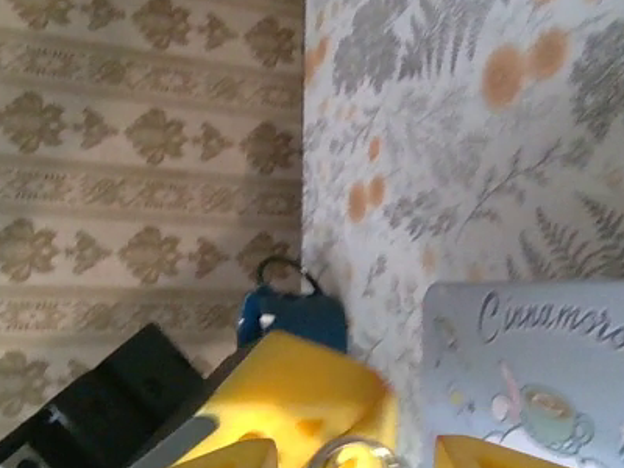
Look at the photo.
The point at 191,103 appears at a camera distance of 753mm.
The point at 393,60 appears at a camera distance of 513mm.
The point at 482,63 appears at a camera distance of 396mm.
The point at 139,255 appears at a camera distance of 715mm.
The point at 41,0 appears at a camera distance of 703mm.
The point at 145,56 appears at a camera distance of 739mm.
